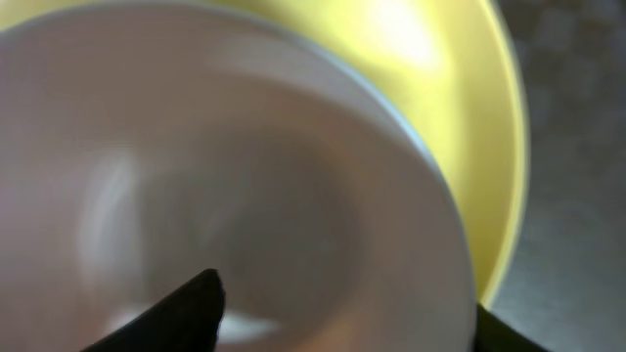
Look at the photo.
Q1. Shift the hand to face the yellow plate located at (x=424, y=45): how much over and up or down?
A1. 3.7 cm right; 6.5 cm up

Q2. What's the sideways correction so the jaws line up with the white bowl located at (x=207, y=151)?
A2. 3.5 cm left

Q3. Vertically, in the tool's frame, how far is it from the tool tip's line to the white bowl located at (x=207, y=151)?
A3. 3.3 cm up

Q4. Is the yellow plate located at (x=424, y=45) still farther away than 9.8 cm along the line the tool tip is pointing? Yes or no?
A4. no

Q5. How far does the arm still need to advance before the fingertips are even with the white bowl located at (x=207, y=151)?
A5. 2.9 cm

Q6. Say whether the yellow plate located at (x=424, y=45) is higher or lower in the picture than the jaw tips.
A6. higher

